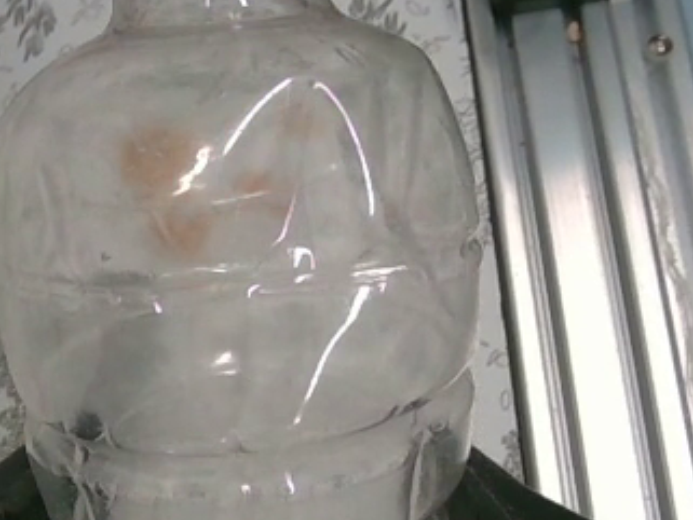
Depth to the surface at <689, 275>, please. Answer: Maybe 0.358 meters.
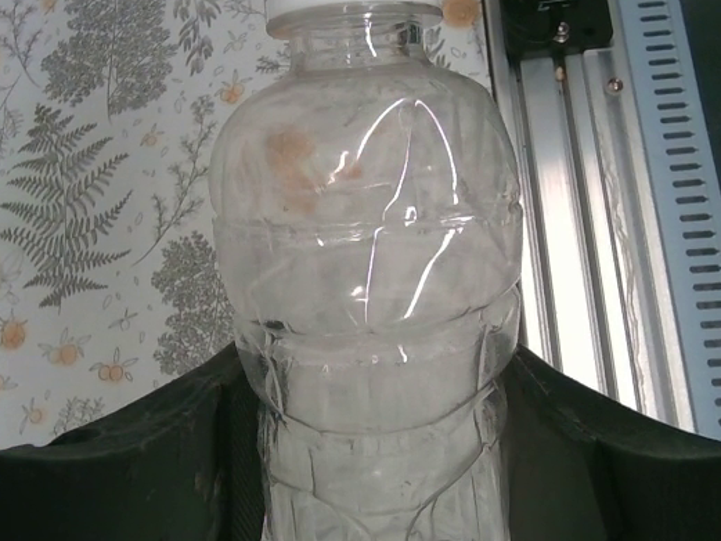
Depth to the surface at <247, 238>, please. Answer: Maybe 0.096 meters.
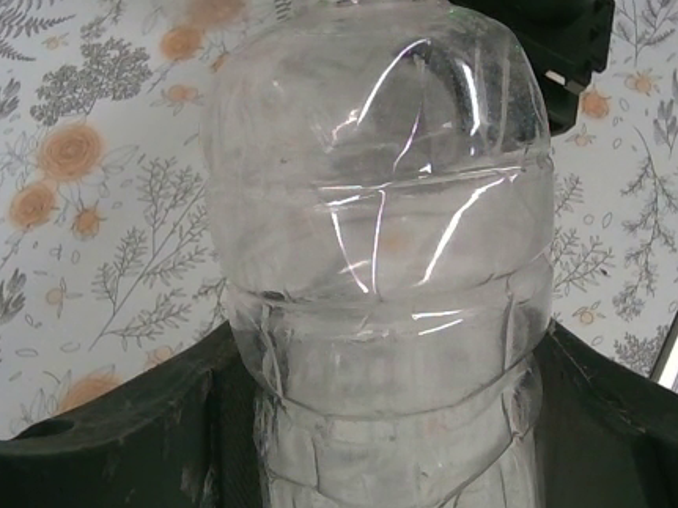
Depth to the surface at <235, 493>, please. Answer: Maybe 0.107 meters.
